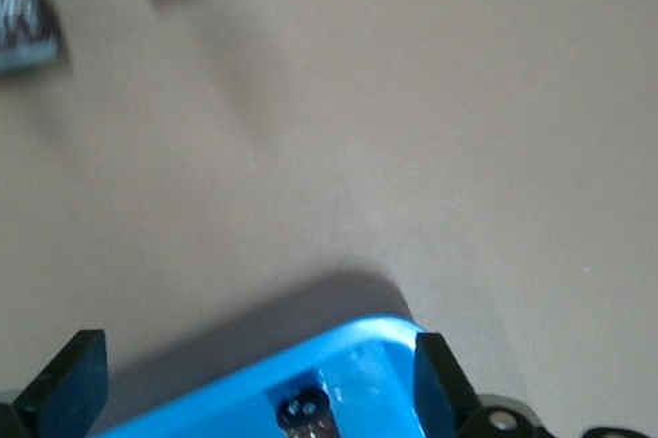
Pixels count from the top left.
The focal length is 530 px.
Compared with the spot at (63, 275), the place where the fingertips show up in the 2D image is lower.
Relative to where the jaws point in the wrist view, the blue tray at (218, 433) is 97 mm down.
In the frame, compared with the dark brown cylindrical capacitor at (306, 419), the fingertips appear higher.
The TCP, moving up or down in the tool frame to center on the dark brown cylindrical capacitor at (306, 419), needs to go 77 mm down.
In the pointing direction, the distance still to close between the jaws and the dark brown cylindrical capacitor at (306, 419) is 94 mm.
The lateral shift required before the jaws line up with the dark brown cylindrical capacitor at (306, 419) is 17 mm right.
